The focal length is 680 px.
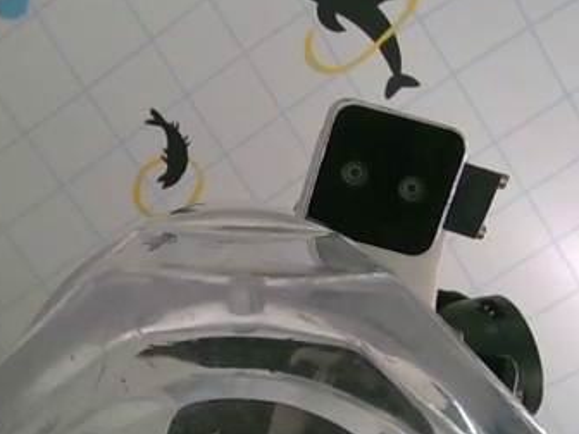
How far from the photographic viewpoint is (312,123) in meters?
0.726

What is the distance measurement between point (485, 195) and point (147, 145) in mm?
547

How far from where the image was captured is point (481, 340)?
0.285 metres

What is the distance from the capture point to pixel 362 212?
0.211m

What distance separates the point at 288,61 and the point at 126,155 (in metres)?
0.199

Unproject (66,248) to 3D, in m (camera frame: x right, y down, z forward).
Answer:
(-0.247, 0.035, 0.727)

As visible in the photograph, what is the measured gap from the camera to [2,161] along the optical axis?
0.706 meters

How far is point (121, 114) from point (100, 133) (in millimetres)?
30

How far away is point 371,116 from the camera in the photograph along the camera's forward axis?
20.8 centimetres

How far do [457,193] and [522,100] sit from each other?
57.2 centimetres

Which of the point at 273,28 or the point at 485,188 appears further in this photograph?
the point at 273,28

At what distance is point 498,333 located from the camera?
29.3 centimetres

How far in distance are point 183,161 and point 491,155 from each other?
13.00 inches

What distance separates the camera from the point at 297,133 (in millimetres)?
727

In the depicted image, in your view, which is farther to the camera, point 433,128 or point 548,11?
point 548,11

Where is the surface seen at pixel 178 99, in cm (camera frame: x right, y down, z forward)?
(-11.8, -12.5, 71.1)

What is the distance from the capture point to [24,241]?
72.1 cm

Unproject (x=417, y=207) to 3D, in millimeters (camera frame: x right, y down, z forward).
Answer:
(39, -3, 211)

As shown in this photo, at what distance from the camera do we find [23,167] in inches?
27.90

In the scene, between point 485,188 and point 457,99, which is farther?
point 457,99

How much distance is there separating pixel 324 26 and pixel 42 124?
31.6 cm
